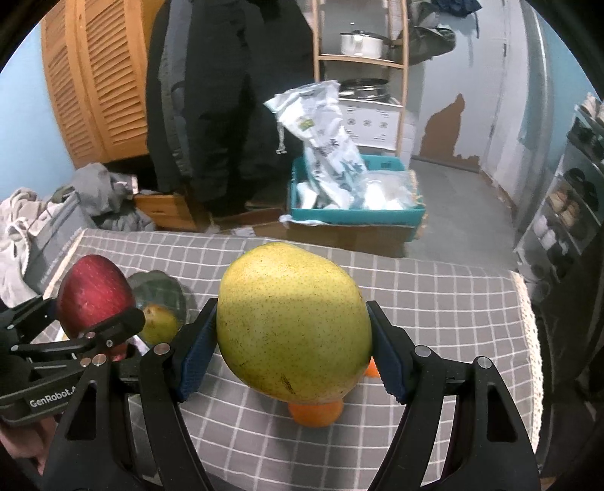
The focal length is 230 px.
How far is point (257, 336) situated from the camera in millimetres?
77

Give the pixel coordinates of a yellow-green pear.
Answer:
(293,321)

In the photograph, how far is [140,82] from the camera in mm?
500

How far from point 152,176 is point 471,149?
6.901 feet

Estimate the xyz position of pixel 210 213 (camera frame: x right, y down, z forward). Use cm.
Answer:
(-37.2, -13.9, 101.5)

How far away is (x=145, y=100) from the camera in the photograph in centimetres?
51.4

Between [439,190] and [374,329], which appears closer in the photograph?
[374,329]

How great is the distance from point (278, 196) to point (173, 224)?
497 millimetres

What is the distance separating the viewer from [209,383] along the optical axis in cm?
26.3

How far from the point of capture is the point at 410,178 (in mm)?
485

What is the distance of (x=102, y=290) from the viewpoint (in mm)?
113

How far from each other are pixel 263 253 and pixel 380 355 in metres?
0.065

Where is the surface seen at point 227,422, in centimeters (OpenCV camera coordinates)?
(-8.4, 23.1, 23.0)

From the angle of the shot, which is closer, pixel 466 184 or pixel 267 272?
pixel 267 272

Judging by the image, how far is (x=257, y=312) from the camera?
3.12 inches

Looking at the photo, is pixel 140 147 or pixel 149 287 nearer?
pixel 149 287

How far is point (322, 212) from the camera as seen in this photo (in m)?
0.543

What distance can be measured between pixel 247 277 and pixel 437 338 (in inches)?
14.30
